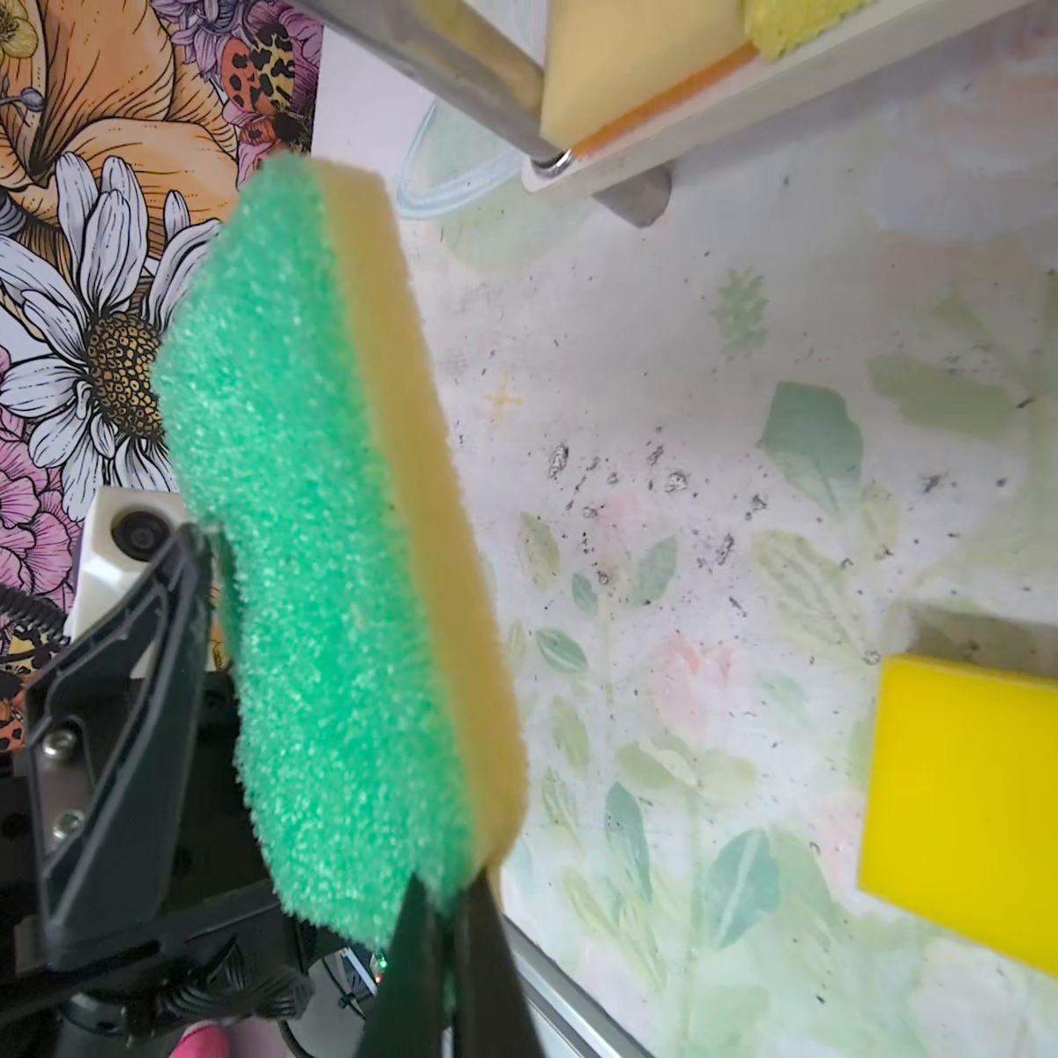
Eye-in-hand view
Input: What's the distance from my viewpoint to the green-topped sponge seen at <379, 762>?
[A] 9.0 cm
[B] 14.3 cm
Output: [A] 9.0 cm
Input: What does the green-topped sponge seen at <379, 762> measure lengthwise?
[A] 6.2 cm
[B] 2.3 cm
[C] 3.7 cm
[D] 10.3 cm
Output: [D] 10.3 cm
